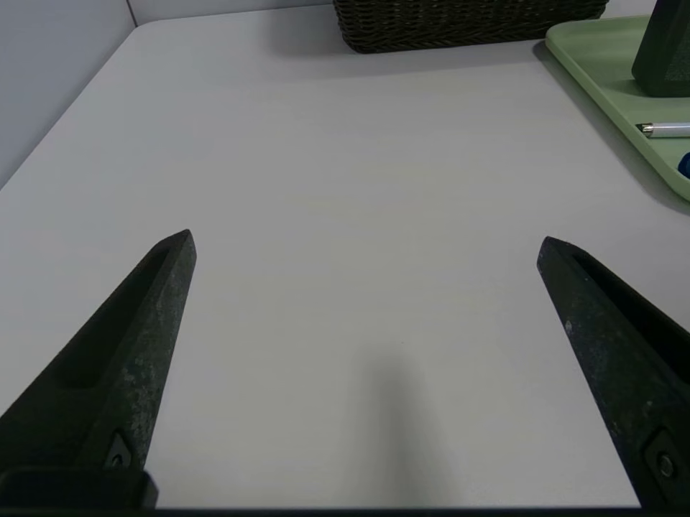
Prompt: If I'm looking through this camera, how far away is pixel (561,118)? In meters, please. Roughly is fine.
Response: 0.33

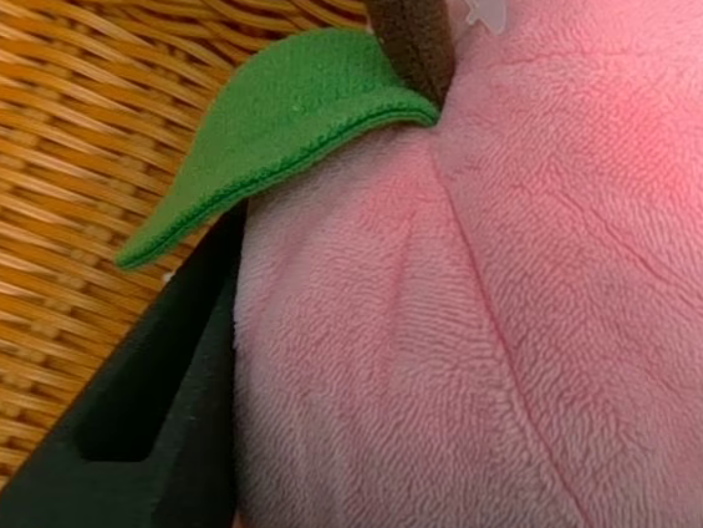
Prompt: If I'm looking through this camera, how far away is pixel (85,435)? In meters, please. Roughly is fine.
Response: 0.08

